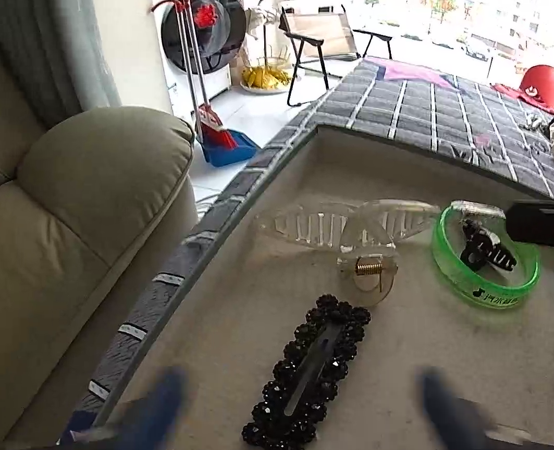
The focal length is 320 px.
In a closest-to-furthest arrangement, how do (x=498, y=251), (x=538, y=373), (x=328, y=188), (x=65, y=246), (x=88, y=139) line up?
(x=538, y=373) → (x=498, y=251) → (x=328, y=188) → (x=65, y=246) → (x=88, y=139)

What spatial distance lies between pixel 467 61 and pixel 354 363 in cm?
220.7

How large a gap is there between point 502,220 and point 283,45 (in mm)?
1998

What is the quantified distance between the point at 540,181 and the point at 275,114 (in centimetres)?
148.0

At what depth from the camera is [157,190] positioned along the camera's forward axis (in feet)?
1.36

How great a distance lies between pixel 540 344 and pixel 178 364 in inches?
7.66

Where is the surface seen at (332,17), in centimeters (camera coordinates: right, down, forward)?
(26.3, -111.9, 144.1)

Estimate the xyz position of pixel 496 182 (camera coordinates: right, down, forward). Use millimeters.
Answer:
(154, -38, 190)

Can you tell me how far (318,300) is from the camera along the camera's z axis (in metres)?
0.15

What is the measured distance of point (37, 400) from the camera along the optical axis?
0.30m

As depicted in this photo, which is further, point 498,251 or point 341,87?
point 341,87

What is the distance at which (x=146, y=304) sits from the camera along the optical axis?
173 millimetres

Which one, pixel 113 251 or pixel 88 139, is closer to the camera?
pixel 113 251

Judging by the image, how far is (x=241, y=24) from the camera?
148.6 centimetres

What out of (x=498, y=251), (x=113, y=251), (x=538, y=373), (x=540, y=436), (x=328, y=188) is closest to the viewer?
(x=540, y=436)

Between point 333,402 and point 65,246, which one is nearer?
point 333,402

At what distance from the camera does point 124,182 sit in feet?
1.30

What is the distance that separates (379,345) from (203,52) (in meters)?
1.73

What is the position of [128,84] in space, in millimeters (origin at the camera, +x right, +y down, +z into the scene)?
(-450, -446, 846)

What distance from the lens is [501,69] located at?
152.3 centimetres

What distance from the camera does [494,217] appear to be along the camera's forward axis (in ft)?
0.59

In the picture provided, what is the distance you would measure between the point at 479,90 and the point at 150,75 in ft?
3.07

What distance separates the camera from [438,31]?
1.58 metres
